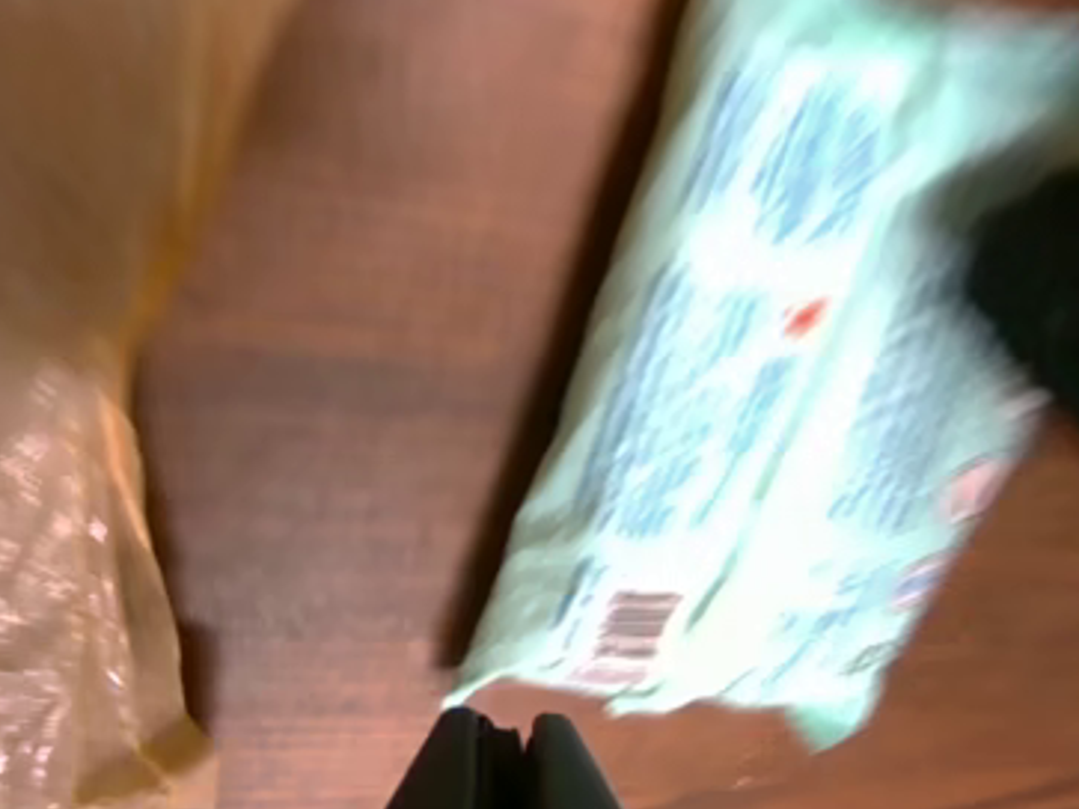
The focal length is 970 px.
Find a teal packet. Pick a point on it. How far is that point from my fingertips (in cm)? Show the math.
Where the fingertips would meet: at (492, 761), depth ≈ 9.5 cm
Teal packet: at (801, 417), depth ≈ 16.2 cm
Forward = object depth - fingertip depth = 16.2 - 9.5 = 6.7 cm
Right of the fingertips ≈ 5.1 cm
Down from the fingertips ≈ -3.4 cm
Total distance = √(forward² + right² + down²) = √(6.7² + 5.1² + (-3.4)²) = 9.1 cm
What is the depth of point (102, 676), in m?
0.12
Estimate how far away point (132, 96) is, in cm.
12.3
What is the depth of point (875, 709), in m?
0.20
